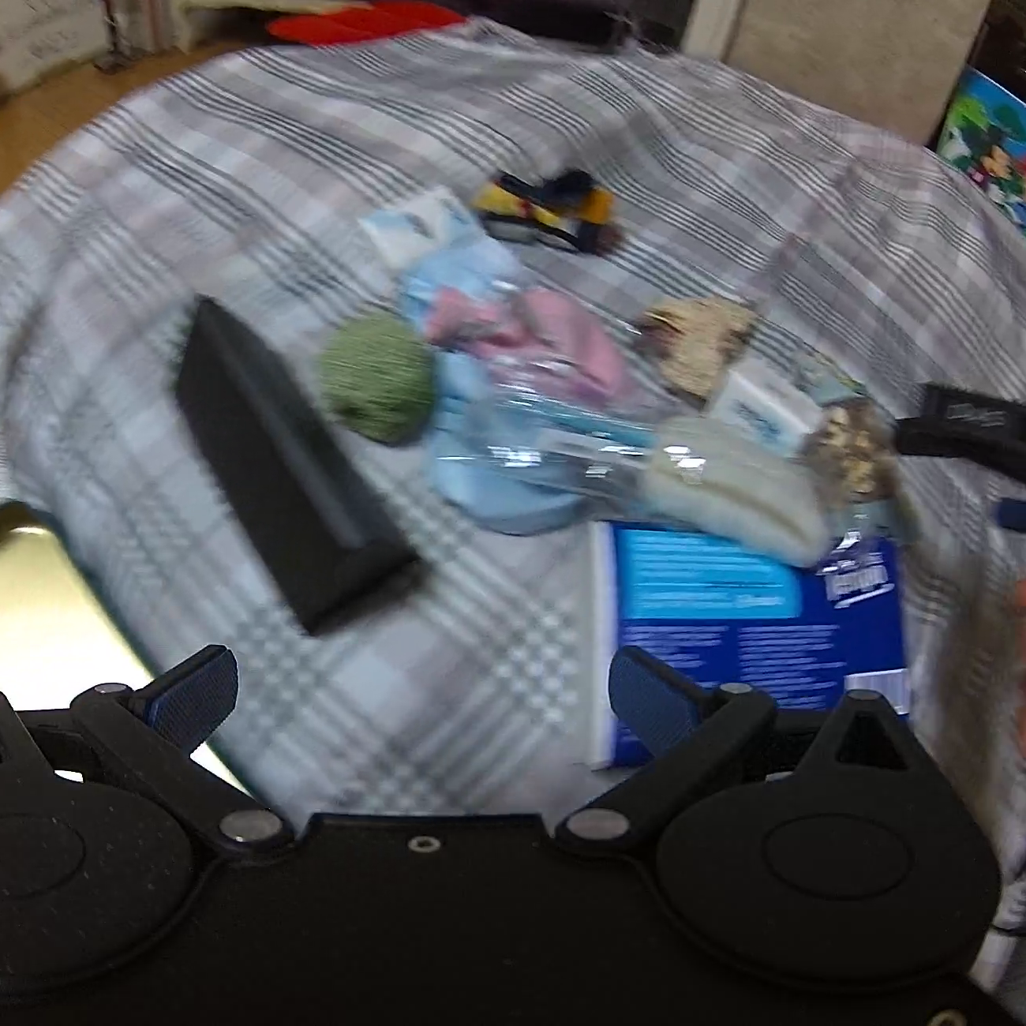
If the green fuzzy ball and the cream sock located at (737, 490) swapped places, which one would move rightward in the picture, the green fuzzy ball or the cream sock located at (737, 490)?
The green fuzzy ball
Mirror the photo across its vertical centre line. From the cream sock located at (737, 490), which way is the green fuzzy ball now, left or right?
Right
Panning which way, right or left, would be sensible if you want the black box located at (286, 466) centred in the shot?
Left
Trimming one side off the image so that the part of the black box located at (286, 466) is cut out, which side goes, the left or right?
Left
